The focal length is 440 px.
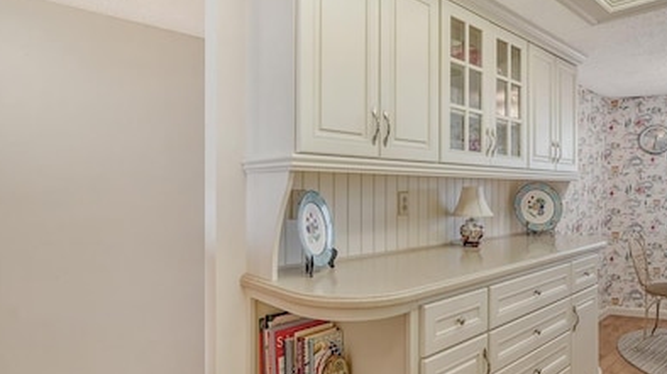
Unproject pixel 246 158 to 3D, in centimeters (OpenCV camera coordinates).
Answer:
(-33, -11, 183)

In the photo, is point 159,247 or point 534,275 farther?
point 159,247

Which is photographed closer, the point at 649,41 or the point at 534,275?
the point at 534,275

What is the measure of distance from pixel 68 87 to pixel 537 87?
2624mm

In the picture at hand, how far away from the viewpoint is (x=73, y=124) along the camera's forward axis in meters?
2.55

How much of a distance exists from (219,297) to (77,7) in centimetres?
180

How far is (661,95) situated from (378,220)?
386cm

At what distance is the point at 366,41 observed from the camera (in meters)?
1.73

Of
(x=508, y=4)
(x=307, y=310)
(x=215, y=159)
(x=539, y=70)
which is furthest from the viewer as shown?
(x=539, y=70)

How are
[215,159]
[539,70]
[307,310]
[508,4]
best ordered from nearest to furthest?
[307,310] < [215,159] < [508,4] < [539,70]

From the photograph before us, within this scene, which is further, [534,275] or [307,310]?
[534,275]

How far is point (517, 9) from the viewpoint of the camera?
7.40 ft

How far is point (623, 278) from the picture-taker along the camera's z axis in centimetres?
431

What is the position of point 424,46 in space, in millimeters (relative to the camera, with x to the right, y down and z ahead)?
(409, -622, 1925)

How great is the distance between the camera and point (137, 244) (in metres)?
2.74

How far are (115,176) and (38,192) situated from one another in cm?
35

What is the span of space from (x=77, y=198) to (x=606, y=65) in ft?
11.9

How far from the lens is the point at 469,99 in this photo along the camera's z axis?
7.11ft

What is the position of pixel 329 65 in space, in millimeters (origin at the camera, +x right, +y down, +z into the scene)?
(-5, -445, 1637)

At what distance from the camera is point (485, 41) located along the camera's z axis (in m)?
2.22

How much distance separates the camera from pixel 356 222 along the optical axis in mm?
2142

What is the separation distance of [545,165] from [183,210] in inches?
90.4

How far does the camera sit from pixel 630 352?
3277mm
